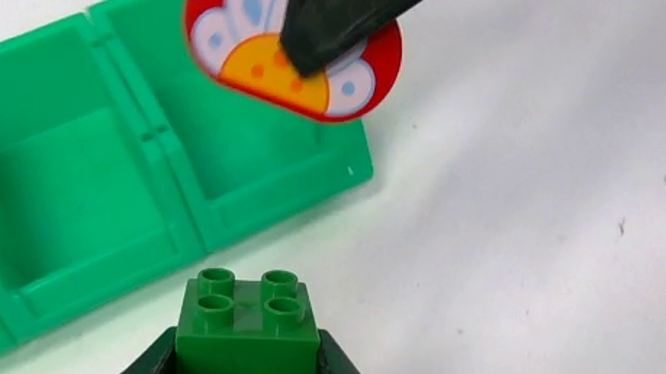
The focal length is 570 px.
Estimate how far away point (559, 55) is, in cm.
44.5
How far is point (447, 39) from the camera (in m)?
0.458
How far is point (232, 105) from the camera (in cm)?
43.4
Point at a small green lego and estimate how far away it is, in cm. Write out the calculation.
Pixel: (247, 342)
Endpoints: (176, 337), (319, 341)
Size in pixels = sqrt((319 - 176)**2 + (341 - 337)**2) = 143 px
Actual size ~ 3.2 cm
Distance from the camera = focal length * actual size / size in pixels = 570 * 3.2 / 143 = 12.8 cm
